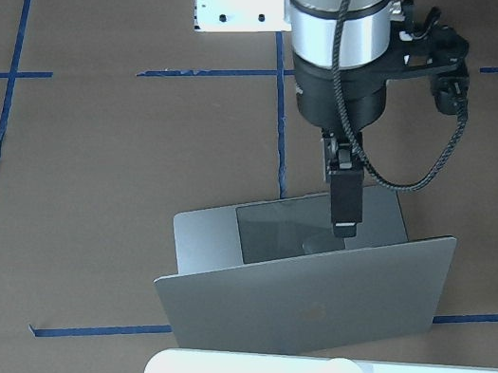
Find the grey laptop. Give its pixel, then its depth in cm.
(327, 271), 66.4 cm
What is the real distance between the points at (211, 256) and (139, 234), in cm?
10.7
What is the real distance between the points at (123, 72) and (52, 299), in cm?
36.2
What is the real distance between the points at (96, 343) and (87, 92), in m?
0.386
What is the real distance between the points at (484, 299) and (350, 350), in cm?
19.1
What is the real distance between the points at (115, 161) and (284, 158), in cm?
23.7
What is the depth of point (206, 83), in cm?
98.0
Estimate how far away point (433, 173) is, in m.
0.930
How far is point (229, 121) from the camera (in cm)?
96.0
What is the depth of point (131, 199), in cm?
89.7
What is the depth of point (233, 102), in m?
0.971
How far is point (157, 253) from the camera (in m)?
0.870
